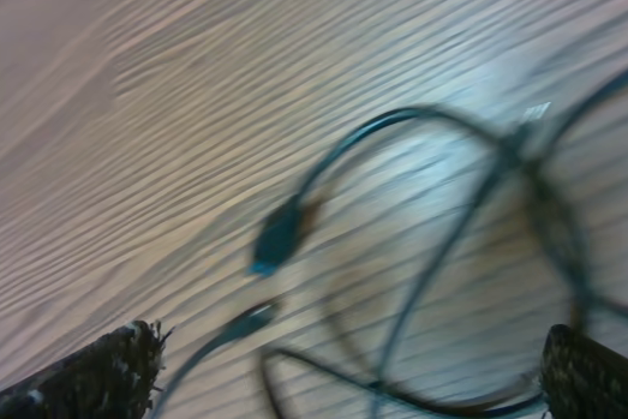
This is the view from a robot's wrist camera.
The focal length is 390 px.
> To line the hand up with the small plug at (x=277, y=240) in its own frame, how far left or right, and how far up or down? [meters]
Left: 0.036 meters, down: 0.021 meters
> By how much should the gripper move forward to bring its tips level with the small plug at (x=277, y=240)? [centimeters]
8.4 centimeters
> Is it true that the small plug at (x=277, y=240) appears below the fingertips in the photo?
No
